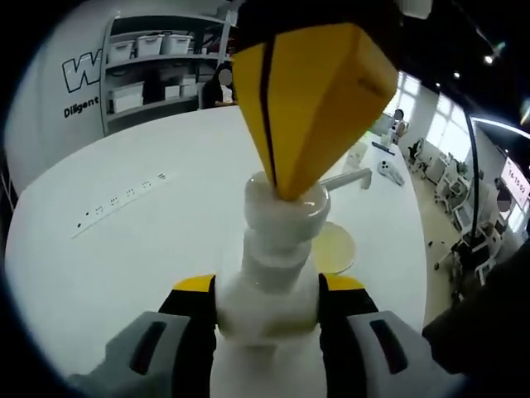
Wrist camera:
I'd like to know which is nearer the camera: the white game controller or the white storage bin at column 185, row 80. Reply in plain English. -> The white game controller is the nearer one.
